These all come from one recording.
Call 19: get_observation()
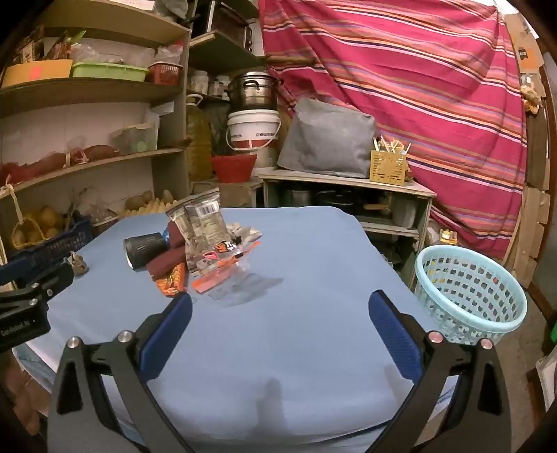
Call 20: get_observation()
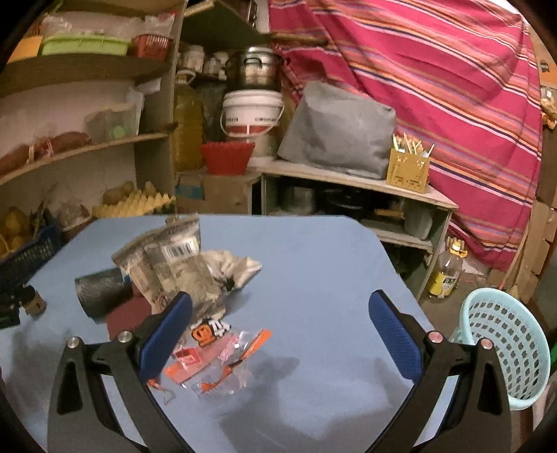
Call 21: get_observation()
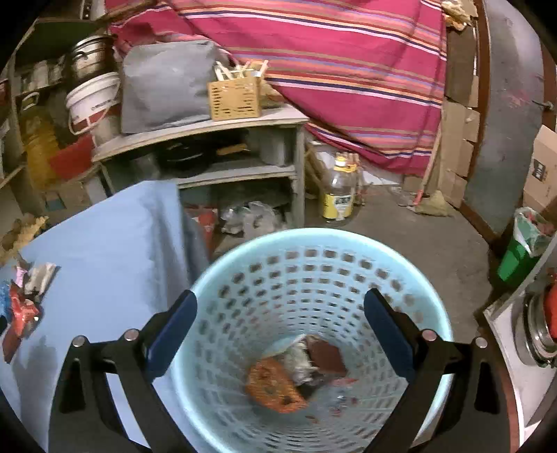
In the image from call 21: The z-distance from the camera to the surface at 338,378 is 27.1 centimeters.
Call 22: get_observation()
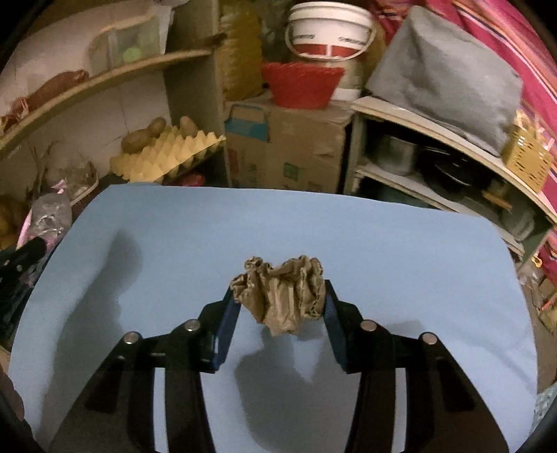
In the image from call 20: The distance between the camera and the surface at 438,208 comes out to 62.7 centimeters.
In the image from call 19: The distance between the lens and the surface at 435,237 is 110.8 centimeters.
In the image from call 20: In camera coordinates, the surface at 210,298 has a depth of 22.6 centimeters.
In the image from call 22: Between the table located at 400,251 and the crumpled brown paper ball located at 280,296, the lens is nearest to the crumpled brown paper ball.
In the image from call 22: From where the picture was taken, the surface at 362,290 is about 17.8 centimeters away.
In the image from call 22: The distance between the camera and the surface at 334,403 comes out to 11.3 centimeters.
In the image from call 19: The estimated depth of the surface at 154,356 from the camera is 6.0 centimeters.
